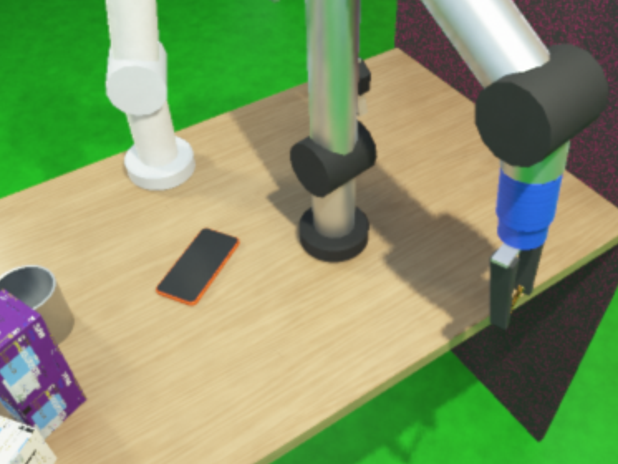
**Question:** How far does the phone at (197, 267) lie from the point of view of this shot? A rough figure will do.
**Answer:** The camera is 106 centimeters from the phone at (197, 267).

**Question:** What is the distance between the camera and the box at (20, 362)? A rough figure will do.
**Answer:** About 79 centimeters from the camera.

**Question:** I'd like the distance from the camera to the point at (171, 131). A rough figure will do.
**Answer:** The camera is 117 centimeters from the point at (171, 131).

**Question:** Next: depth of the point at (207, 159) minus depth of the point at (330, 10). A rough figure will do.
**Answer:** The gap is 47 centimeters.

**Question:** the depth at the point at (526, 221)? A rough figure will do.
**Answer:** Around 70 centimeters.

